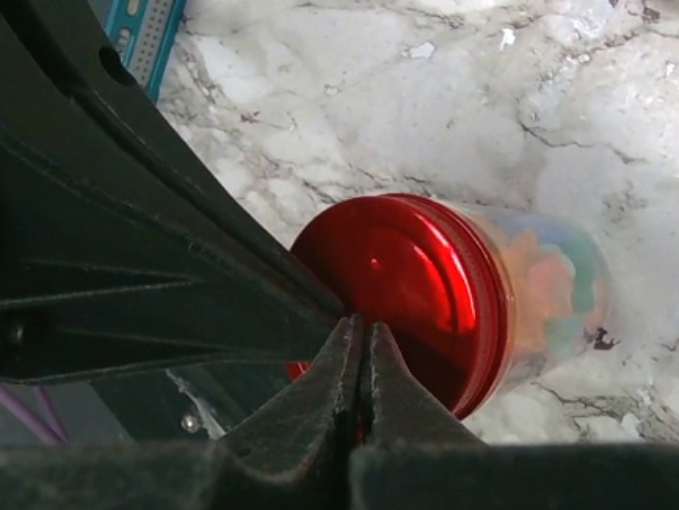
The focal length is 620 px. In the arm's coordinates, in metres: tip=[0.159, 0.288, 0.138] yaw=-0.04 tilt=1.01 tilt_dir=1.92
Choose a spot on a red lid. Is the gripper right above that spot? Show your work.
Red lid: at (405, 261)
Going straight down, the gripper lands at: (540, 311)
Gap right in the image ≈ 0.008 m, ignoring height (the point only appears left of the landing spot because of the viewpoint)
Gap up in the image ≈ 0.018 m
Image right, in the arm's axes = (cos(yaw), sin(yaw)) = (cos(-0.04), sin(-0.04)) = (0.999, -0.040)
Image up, in the arm's axes = (-sin(yaw), cos(yaw)) = (0.040, 0.999)
Move = gap right × image right + gap up × image up = 0.008 × (0.999, -0.040) + 0.018 × (0.040, 0.999) = (0.009, 0.018) m
New position = tip + move = (0.159, 0.288) + (0.009, 0.018) = (0.168, 0.306) m
Length of the move = √(0.009² + 0.018²) = 0.02012 m
Lined up (within 0.02 m)? 0.02012 ≥ 0.02, so no
